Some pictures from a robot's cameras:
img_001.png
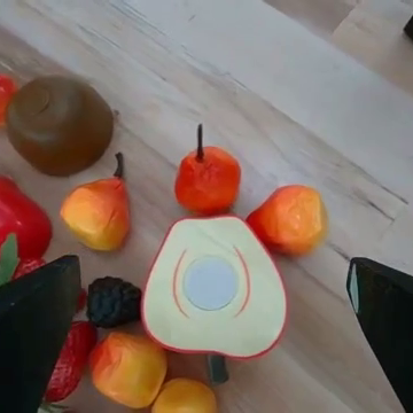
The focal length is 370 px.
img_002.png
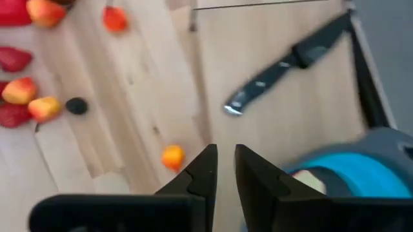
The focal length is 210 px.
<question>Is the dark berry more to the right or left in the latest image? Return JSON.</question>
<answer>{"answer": "left"}</answer>
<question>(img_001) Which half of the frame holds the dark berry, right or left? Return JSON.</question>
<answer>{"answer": "left"}</answer>
